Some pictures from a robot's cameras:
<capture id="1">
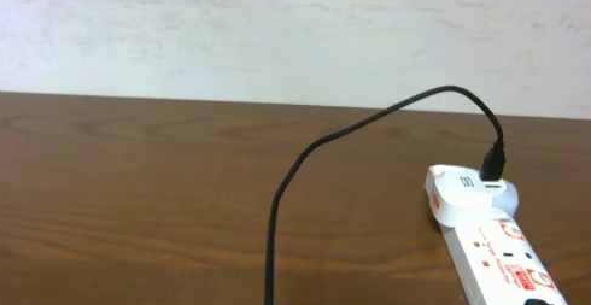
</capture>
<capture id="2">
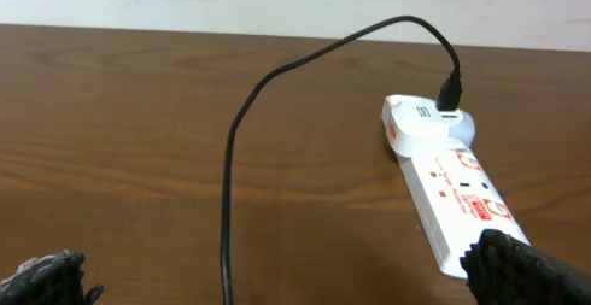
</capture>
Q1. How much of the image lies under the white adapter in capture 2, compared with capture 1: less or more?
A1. More.

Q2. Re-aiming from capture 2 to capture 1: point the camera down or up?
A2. Up.

